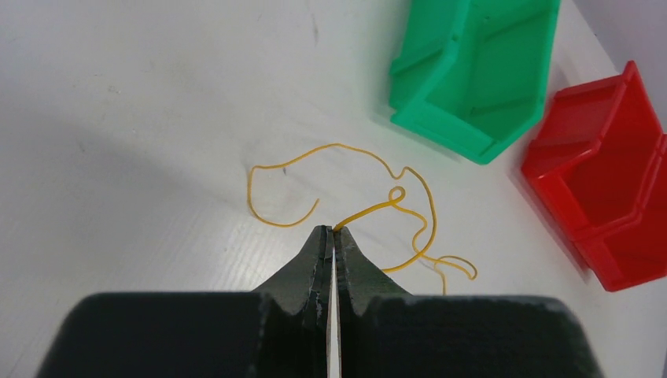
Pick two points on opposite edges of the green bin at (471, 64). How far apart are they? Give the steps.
Actual span ≈ 13.8 cm
Opposite edges: (392, 63), (545, 85)
Span in the image = √((545 − 392)² + (85 − 63)²) = 155 px
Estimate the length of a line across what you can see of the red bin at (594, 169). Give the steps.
Actual span ≈ 27.6 cm
Opposite edges: (566, 88), (647, 280)
Span in the image = √((647 − 566)² + (280 − 88)²) = 208 px
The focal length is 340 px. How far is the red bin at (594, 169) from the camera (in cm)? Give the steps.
Distance from the camera = focal length × actual span / span in the image = 340 × 27.6 / 208 = 45.1 cm
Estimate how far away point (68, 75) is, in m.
0.206
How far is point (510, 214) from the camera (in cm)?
40.5
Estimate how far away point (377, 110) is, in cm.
31.4
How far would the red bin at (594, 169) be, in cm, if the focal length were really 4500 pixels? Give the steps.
Distance from the camera = focal length × actual span / span in the image = 4500 × 27.6 / 208 = 597.1 cm
